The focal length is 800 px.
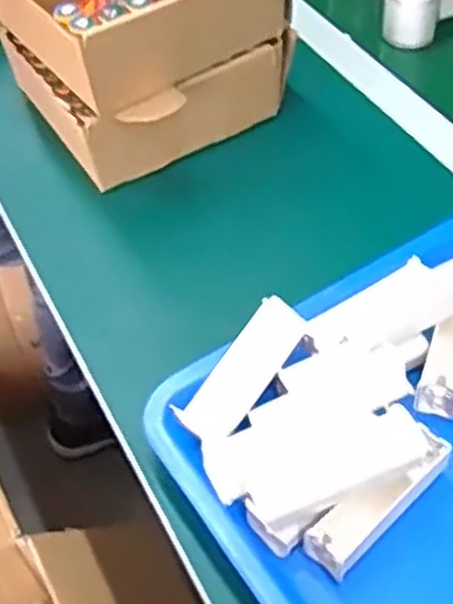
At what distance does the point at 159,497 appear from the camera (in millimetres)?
512

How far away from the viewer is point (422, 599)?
0.46 m

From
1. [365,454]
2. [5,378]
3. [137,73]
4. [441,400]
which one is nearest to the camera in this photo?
[365,454]

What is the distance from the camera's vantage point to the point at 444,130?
0.72 meters

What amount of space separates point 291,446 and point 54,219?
0.33 metres

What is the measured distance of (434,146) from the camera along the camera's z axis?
2.259ft

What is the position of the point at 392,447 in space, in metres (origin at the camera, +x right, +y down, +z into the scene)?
(0.096, 0.084, 0.459)

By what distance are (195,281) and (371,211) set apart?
161 mm

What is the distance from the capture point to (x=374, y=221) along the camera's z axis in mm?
675

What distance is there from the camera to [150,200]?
2.293 ft

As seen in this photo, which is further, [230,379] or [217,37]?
[217,37]

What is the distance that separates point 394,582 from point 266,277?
0.29 meters

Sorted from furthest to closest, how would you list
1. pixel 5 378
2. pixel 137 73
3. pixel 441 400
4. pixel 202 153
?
pixel 5 378 > pixel 202 153 > pixel 137 73 > pixel 441 400

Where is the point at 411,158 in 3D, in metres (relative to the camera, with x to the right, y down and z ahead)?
(0.159, -0.124, 0.690)

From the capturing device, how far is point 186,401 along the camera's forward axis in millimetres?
523

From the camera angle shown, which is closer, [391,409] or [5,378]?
[391,409]

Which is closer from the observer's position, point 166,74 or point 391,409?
point 391,409

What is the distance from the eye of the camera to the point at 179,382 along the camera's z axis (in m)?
0.53

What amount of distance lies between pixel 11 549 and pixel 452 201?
563 mm

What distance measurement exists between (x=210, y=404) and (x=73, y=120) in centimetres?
28.7

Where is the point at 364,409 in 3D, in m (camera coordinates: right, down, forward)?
(0.084, 0.066, 0.487)

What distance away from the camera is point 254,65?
0.71m

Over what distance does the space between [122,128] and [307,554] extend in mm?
375
